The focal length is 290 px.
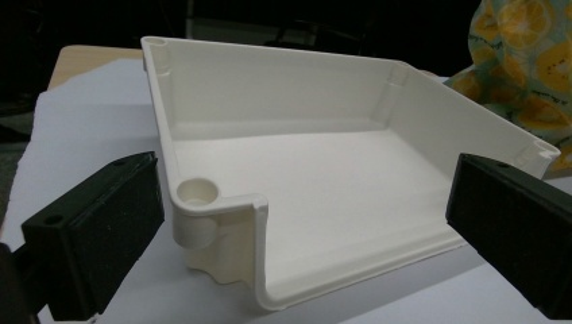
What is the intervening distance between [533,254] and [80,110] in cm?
34.4

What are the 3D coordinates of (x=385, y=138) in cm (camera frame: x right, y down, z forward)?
(12.6, -3.0, 37.2)

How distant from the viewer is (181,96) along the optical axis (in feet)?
0.88

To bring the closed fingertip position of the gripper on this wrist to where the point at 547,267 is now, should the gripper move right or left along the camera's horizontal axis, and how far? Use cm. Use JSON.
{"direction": "right", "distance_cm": 4.7}

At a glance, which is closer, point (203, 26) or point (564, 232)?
point (564, 232)

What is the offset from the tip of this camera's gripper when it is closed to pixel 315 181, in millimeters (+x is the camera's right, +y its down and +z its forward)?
(17, 16, 157)

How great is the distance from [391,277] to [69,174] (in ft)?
0.80

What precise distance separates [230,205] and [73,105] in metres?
0.28

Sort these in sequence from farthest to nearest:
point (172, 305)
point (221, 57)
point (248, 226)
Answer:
point (221, 57), point (172, 305), point (248, 226)

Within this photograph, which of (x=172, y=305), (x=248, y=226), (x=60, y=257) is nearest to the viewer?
(x=60, y=257)

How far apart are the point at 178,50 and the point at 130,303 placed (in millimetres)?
195

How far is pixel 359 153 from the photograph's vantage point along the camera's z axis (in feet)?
1.07

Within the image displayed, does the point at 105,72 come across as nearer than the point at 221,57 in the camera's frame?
No

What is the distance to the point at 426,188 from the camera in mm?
302

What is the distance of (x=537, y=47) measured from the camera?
27.2 cm

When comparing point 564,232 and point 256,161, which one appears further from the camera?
point 256,161

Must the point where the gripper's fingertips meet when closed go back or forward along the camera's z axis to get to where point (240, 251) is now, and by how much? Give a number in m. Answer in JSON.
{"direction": "forward", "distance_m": 0.028}

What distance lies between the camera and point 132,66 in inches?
15.41

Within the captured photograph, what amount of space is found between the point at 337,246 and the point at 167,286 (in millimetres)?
116

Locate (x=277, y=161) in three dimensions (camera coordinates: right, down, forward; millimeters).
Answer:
(-8, -1, 278)

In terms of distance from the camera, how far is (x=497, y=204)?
7.5 centimetres

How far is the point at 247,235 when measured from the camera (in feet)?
0.39

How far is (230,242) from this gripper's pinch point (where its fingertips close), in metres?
0.06

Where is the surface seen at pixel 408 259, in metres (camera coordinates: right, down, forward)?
(0.068, 0.054, 0.162)

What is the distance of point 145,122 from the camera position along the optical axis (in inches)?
11.58

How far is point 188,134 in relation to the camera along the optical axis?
278 mm

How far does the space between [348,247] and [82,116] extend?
267 mm
